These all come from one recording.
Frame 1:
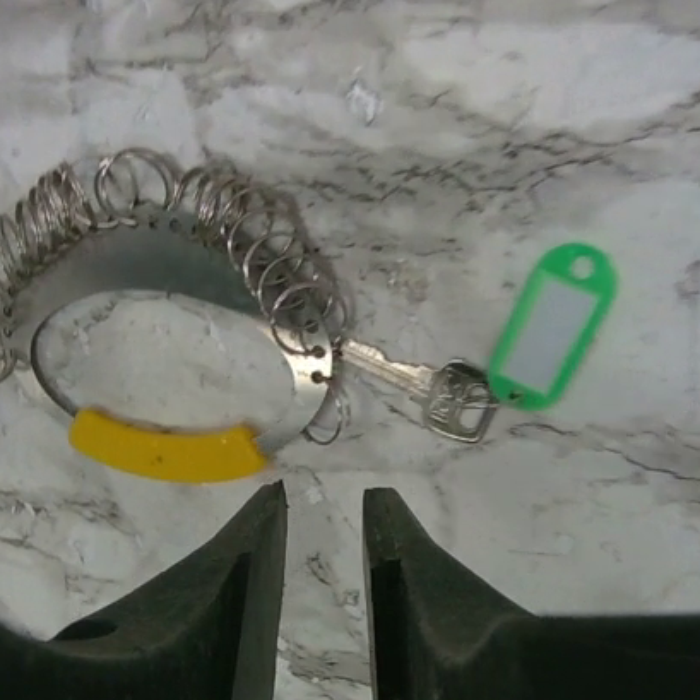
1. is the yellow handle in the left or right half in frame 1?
Left
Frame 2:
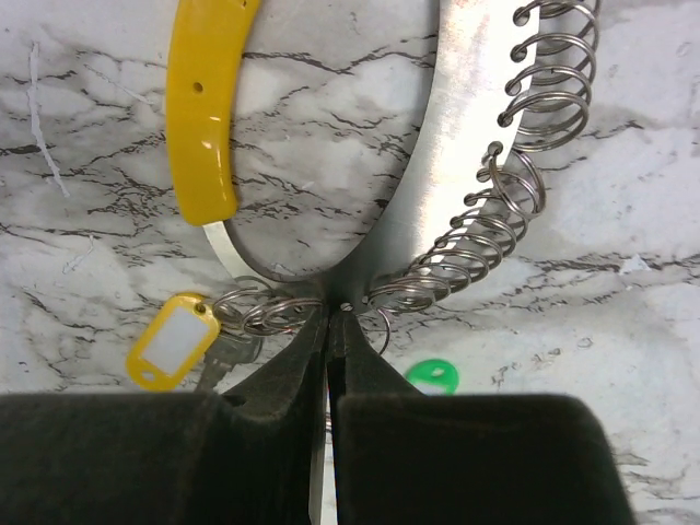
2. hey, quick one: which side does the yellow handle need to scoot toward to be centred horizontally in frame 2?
Right
